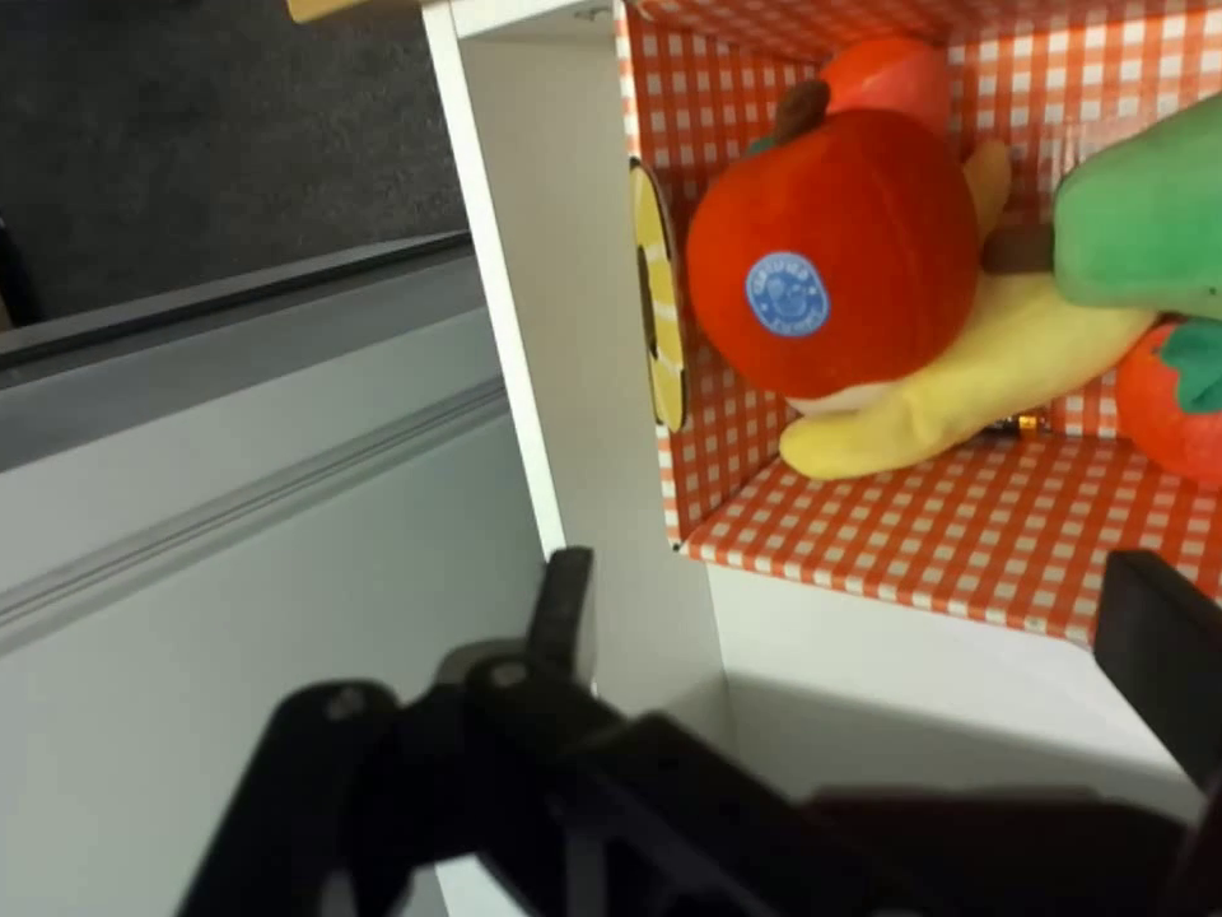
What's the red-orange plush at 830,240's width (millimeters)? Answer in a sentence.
Measured across, the red-orange plush at 830,240 comes to 76 mm.

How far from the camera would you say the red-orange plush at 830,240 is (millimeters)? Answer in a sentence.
From the viewpoint of this photo, the red-orange plush at 830,240 is 224 mm away.

